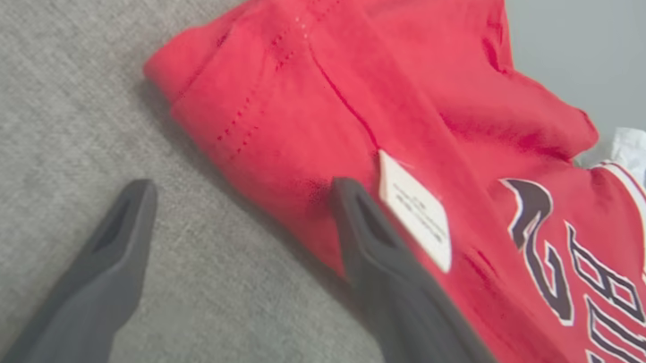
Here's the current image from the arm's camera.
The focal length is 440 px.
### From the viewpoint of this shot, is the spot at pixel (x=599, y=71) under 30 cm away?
No.

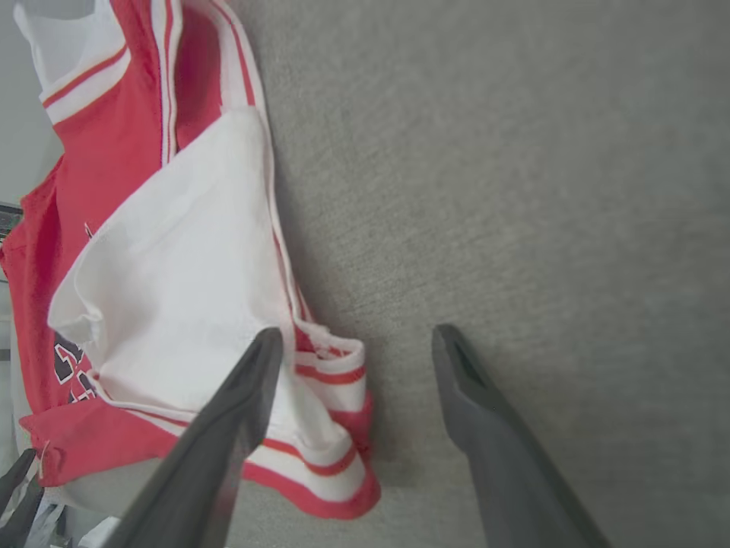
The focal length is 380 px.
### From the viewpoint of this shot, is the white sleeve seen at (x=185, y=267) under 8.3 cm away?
No.

